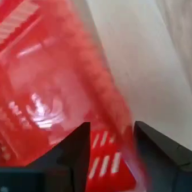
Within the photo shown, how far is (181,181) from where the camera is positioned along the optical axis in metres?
0.059

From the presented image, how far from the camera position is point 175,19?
0.110m

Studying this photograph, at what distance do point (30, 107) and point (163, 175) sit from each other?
124 mm

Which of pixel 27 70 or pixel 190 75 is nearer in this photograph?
pixel 190 75

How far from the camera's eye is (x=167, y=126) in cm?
11.5

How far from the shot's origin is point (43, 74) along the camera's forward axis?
5.77 inches

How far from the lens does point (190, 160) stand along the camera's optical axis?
6.2 cm

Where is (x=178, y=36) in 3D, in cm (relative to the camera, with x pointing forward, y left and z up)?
(11.0, -4.9, 3.6)

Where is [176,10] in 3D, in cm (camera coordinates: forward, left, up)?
(11.0, -4.8, 5.1)

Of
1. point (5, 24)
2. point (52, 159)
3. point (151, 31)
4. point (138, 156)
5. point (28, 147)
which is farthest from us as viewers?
point (28, 147)

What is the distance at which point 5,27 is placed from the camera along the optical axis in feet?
0.483

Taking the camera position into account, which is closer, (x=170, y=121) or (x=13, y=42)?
(x=170, y=121)

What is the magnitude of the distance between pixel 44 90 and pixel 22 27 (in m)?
0.051

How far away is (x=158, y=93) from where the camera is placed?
0.383 feet

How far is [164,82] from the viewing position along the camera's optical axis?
11.5 cm

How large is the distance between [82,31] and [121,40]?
2.9 cm

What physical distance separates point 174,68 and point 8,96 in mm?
140
